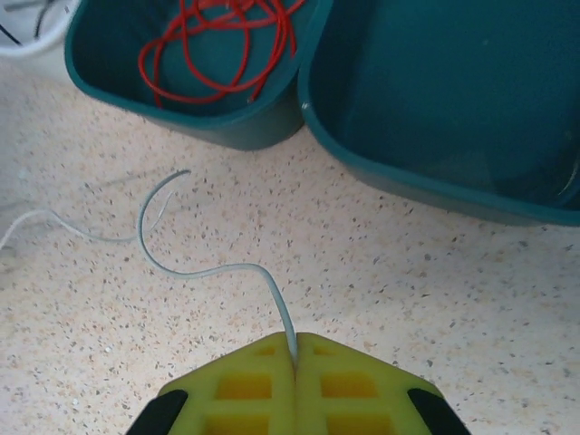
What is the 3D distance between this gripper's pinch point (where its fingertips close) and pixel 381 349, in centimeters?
12.1

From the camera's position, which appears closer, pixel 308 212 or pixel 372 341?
pixel 372 341

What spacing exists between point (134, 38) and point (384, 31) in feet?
0.59

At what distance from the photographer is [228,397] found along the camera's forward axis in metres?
0.07

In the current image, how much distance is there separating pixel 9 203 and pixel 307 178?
10.13 inches

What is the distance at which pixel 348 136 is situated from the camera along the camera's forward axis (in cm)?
22.3

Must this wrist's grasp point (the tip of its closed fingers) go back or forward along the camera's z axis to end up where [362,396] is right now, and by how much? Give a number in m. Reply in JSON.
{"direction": "back", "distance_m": 0.020}

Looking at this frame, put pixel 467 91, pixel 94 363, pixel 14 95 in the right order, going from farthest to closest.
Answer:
pixel 14 95, pixel 94 363, pixel 467 91

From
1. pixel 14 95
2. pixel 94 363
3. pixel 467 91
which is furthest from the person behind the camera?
pixel 14 95

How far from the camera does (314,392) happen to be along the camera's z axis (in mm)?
63

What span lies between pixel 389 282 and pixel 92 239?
0.22 metres

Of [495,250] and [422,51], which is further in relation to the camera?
[422,51]

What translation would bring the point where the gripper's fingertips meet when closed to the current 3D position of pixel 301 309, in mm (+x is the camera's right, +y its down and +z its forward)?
(5, 19, 121)

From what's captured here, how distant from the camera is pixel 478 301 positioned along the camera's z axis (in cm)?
19.0

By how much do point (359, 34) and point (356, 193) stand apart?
0.10 m

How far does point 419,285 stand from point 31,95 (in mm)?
361

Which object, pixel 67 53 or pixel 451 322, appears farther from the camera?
pixel 67 53

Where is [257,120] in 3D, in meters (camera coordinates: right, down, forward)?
(-0.018, -0.053, 0.186)

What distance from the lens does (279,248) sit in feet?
0.74

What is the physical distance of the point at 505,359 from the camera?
18.1 cm

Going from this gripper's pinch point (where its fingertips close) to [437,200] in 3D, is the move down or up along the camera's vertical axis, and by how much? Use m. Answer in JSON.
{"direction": "up", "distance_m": 0.044}

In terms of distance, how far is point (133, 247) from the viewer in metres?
0.25

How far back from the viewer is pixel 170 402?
61mm

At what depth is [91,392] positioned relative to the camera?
23.8 cm

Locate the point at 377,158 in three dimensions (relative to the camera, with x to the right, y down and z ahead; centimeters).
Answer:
(5.2, -3.8, 21.6)

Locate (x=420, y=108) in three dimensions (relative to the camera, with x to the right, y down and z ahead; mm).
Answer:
(79, -69, 216)

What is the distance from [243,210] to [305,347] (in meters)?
0.17
